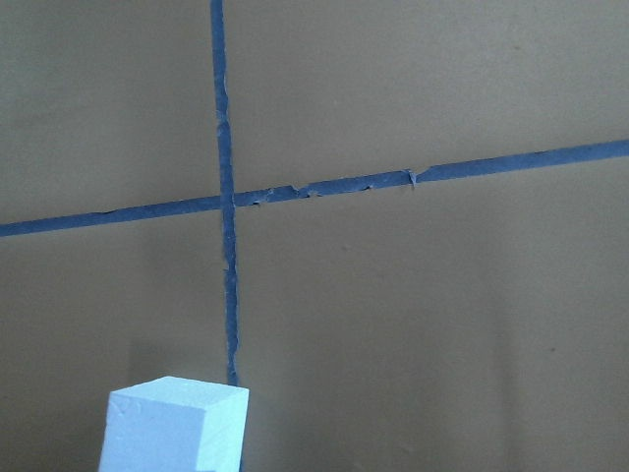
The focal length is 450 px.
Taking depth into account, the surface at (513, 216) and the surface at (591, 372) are 9.8 cm apart.
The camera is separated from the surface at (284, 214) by 30.9 cm.
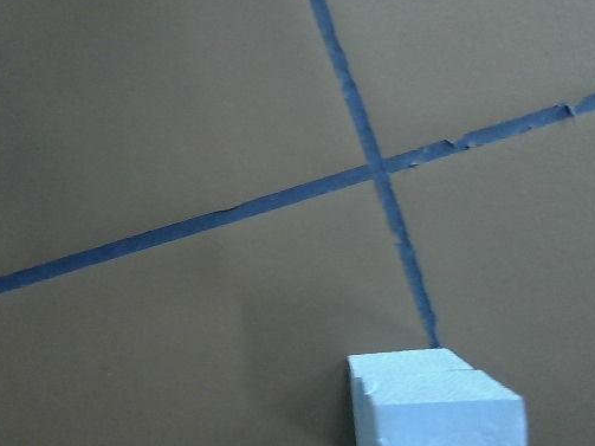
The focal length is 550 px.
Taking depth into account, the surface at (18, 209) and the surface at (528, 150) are 31.8 cm apart.
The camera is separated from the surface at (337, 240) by 33.7 cm.
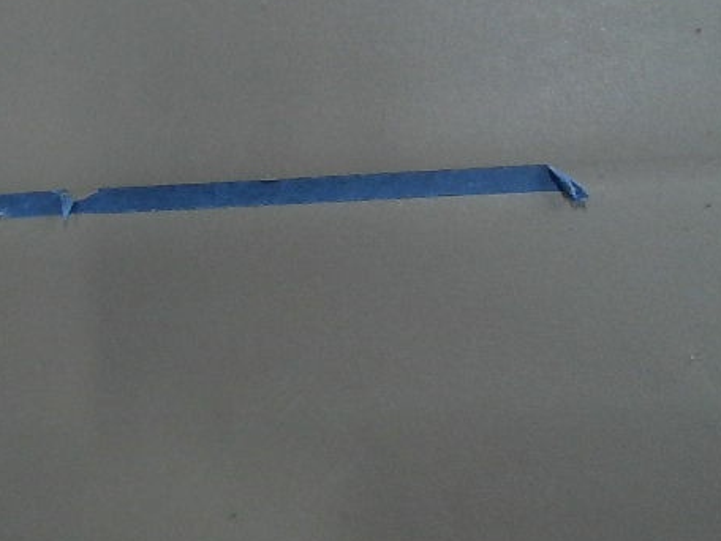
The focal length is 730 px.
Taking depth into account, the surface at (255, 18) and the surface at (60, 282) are 12.6 cm apart.
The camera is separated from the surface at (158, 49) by 28.9 cm.
